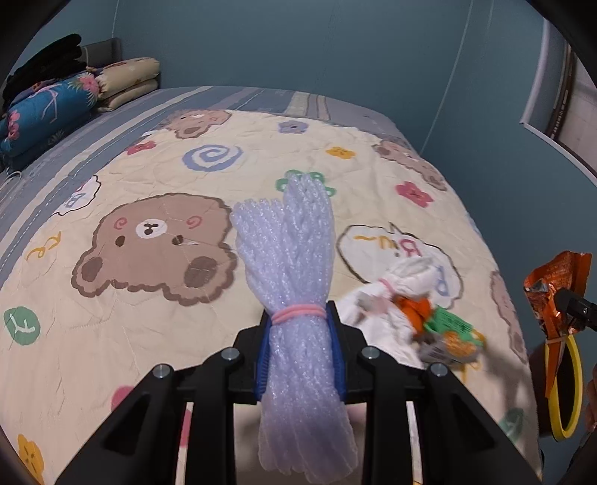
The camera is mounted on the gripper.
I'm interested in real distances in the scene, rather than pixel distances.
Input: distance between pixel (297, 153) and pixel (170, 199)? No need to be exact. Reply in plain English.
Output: Around 26 centimeters.
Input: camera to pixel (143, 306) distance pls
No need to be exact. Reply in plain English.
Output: That's 19 centimeters.
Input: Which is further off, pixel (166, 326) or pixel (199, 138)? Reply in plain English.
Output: Looks like pixel (199, 138).
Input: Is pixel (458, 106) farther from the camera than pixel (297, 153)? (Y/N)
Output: Y
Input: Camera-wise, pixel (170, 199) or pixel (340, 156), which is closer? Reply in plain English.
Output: The nearer one is pixel (170, 199).
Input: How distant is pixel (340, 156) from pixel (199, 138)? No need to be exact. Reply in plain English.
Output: About 31 centimeters apart.
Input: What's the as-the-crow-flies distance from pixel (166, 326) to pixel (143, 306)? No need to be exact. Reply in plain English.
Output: 4 centimeters
